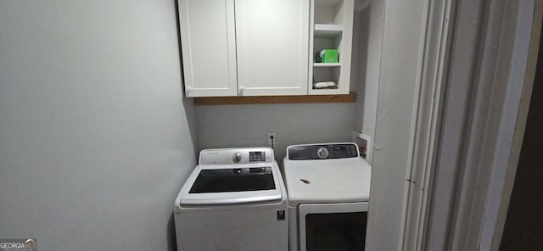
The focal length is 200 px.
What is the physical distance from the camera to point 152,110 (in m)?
1.00

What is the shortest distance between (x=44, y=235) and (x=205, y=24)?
1248 mm

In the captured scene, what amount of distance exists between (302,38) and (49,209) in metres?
1.42

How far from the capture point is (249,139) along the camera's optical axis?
5.88ft

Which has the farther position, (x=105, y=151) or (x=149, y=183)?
(x=149, y=183)

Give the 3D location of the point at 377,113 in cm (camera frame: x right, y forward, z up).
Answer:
(25, 48, 3)

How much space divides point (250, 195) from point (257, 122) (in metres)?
0.77

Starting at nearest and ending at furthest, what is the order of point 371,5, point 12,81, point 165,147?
point 12,81, point 165,147, point 371,5

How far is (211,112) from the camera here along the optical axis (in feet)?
5.67

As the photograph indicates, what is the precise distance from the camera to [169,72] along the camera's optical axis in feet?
3.93

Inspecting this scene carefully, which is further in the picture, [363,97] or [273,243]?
[363,97]

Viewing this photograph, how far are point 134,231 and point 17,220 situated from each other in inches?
18.0

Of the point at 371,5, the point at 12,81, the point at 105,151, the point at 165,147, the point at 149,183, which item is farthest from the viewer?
the point at 371,5

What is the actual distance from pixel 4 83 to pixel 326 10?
5.81 ft

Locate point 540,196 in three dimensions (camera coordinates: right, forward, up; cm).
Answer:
(47, 35, -12)

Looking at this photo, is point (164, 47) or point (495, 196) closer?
point (495, 196)

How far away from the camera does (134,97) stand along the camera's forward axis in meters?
0.85

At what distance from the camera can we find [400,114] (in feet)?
1.36

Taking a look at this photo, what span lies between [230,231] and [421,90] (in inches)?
44.2

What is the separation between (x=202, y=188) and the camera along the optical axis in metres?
1.27

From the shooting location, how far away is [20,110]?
0.45 meters

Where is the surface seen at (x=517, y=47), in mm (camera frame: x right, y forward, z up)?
(384, 313, 122)

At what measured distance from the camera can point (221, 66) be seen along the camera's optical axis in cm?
137
